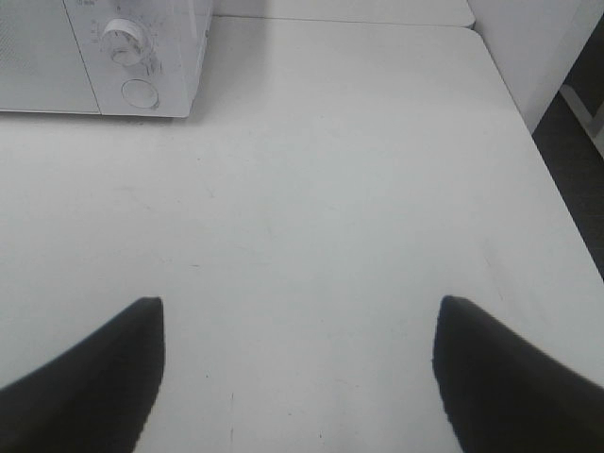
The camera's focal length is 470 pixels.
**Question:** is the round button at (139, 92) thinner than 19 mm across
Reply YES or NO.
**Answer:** NO

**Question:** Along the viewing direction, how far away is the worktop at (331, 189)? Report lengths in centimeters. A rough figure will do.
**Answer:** 47 cm

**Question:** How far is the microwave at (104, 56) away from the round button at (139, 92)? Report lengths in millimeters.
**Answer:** 46 mm

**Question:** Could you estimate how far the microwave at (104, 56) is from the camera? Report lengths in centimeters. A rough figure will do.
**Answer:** 45 cm

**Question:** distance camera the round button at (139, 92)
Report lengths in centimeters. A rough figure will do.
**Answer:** 48 cm

